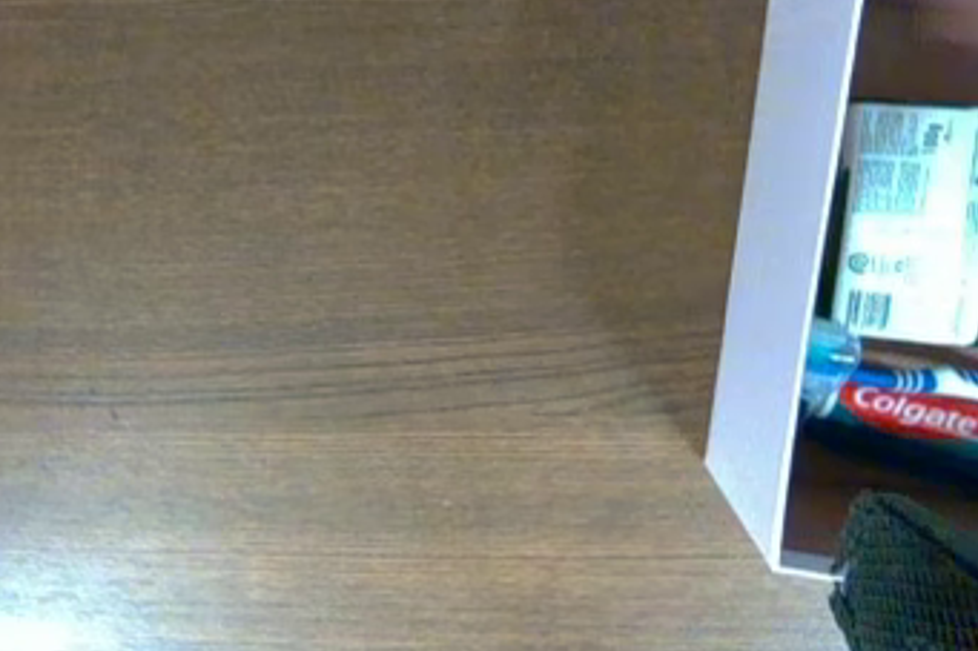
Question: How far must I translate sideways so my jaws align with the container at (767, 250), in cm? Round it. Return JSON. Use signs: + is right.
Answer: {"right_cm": 13}

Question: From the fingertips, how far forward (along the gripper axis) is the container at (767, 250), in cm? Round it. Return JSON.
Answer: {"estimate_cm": 22}

